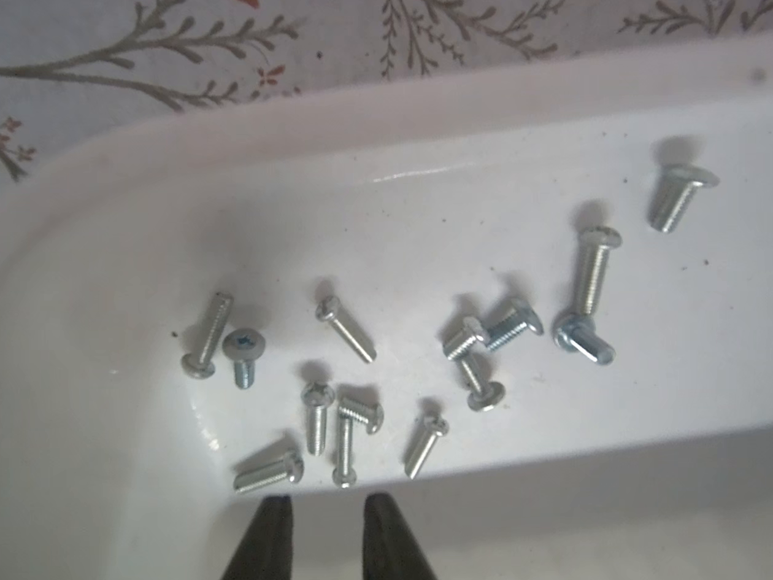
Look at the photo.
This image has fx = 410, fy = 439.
### The screws — how far ahead of the fingertips along the approach axis, in cm?
Around 3.8 centimetres.

### Determine the lateral and vertical displacement of the end effector required to align it with the screws in the gripper's own frame. Use cm.
Right: 0.2 centimetres and up: 2.4 centimetres.

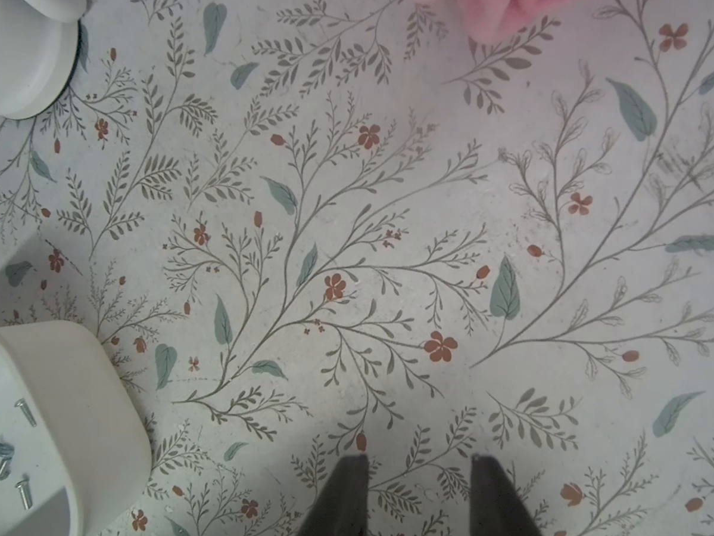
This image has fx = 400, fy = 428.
### The storage box at (98,398) — how far ahead of the fingertips along the approach axis, in cm?
Around 14.1 centimetres.

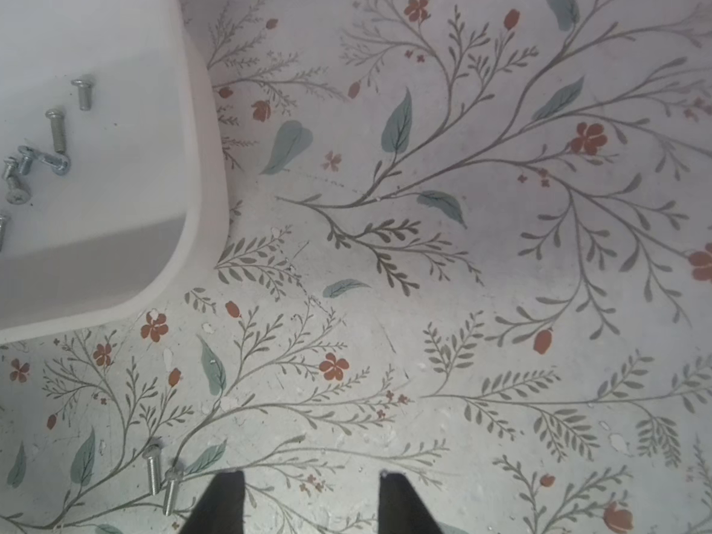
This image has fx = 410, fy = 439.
### The white storage box at (194,100) — how far ahead of the fingertips along the approach axis, in cm?
Around 11.4 centimetres.

